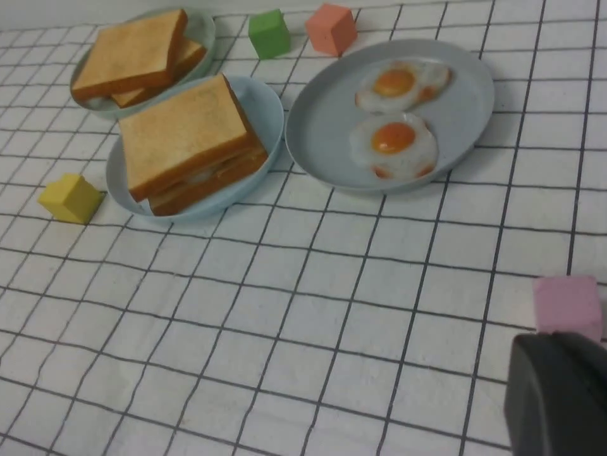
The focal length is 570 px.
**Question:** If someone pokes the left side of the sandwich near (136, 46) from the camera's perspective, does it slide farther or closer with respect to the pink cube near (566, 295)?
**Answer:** closer

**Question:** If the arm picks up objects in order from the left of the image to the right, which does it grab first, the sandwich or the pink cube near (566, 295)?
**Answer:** the sandwich

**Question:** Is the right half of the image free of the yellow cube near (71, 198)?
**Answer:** yes

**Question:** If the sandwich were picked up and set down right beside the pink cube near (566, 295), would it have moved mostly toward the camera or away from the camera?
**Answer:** toward the camera

